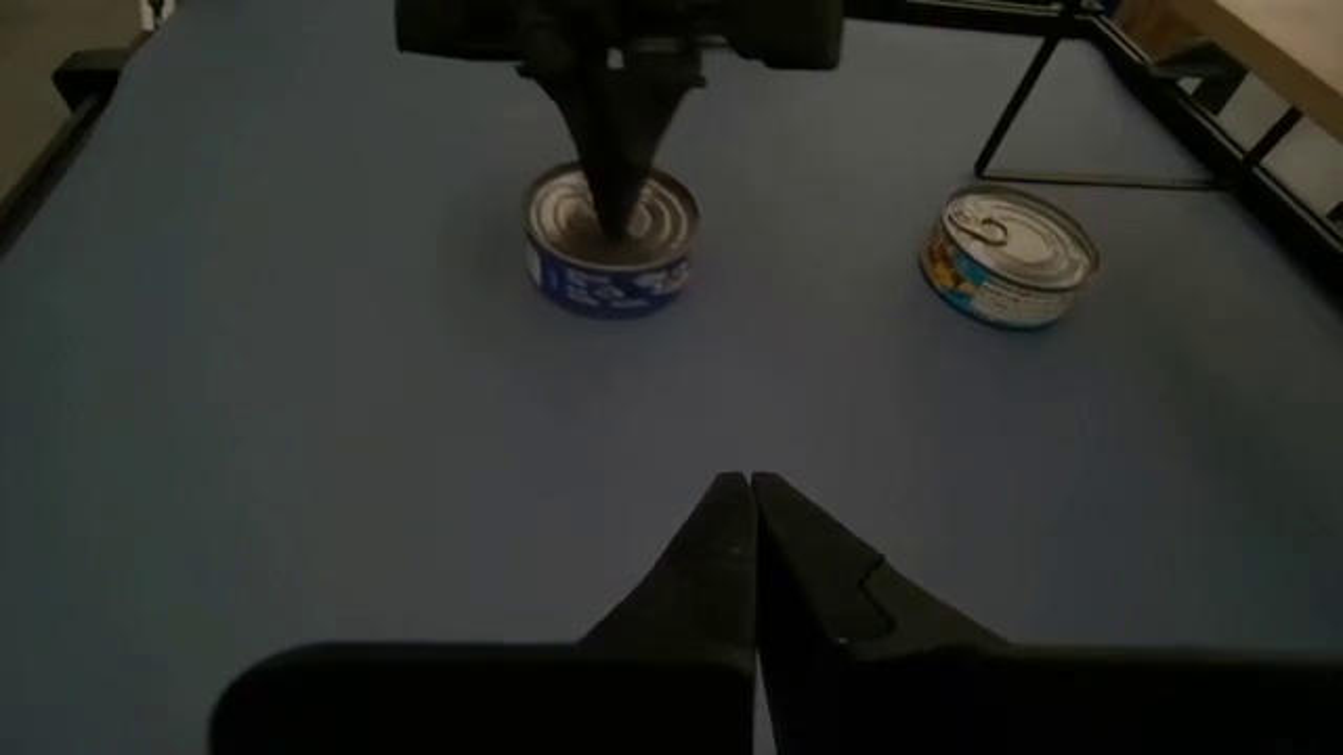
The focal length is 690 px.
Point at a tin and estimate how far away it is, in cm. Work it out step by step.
Location: (609, 279)
Endpoints: (527, 236), (692, 249)
Apparent span = √((692 − 527)² + (249 − 236)²) = 166 px
True span ≈ 7.6 cm
Depth = focal length × true span ÷ apparent span = 690 × 7.6 ÷ 166 = 31.6 cm
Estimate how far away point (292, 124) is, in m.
0.391
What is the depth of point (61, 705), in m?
0.201
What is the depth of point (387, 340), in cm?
30.1
